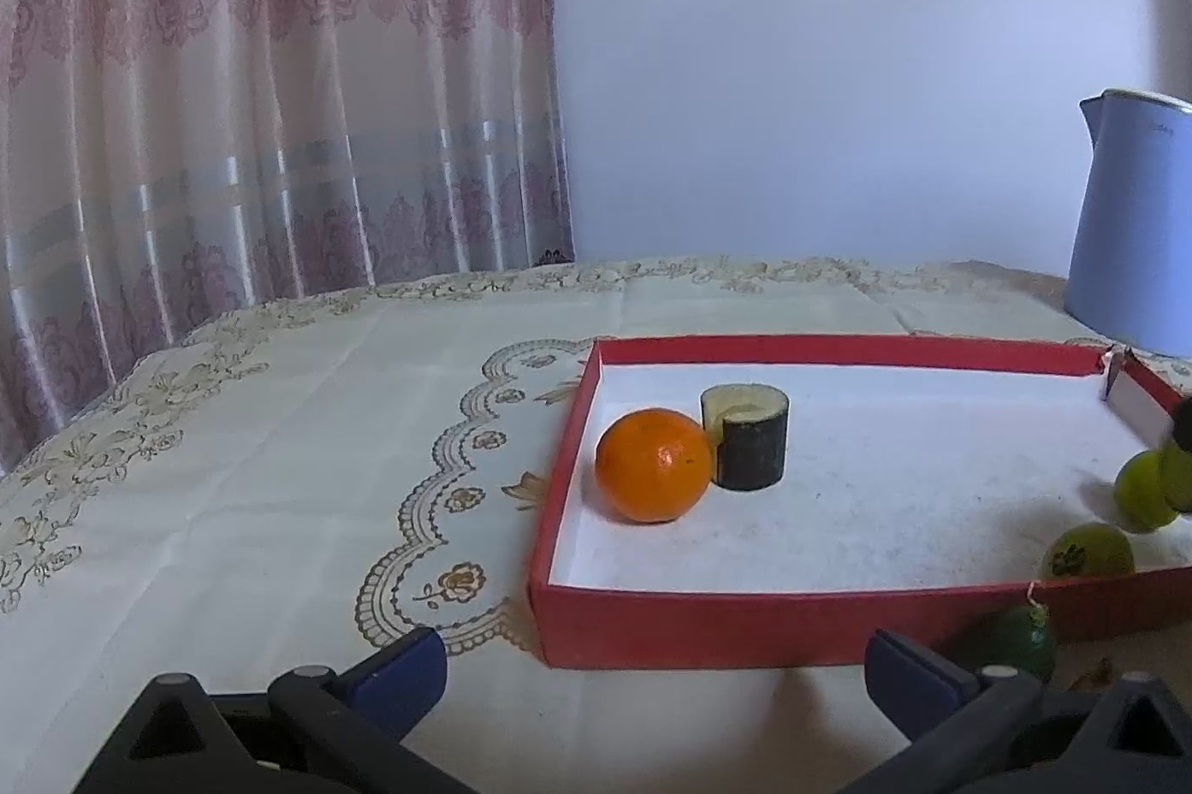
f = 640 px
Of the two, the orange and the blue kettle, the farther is the blue kettle.
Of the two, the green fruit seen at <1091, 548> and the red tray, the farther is the red tray.
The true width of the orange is 4.4 centimetres.
